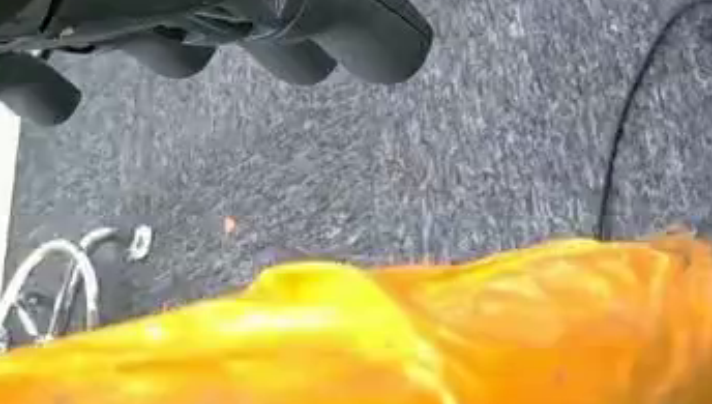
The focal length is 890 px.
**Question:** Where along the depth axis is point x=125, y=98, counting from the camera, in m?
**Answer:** 0.701 m

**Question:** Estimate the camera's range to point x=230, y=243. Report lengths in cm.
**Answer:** 57.5 cm

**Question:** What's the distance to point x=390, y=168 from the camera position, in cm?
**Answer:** 49.6 cm

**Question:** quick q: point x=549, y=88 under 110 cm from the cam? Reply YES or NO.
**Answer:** YES

